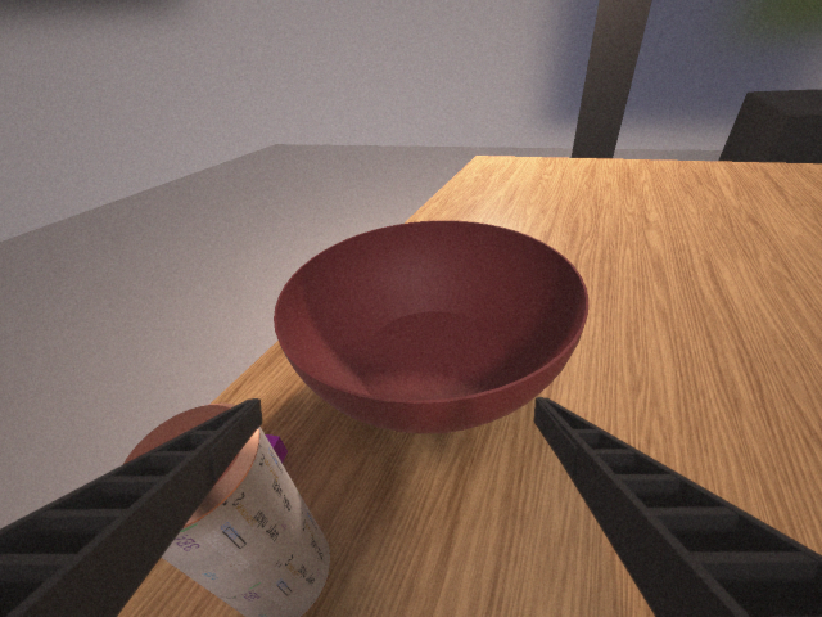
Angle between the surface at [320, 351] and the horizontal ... 53 degrees
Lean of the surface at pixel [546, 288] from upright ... 21 degrees
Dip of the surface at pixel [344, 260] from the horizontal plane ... 80 degrees
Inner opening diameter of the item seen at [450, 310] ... 24 cm
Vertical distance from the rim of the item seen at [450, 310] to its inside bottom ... 9 cm
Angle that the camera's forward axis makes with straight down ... 53 degrees
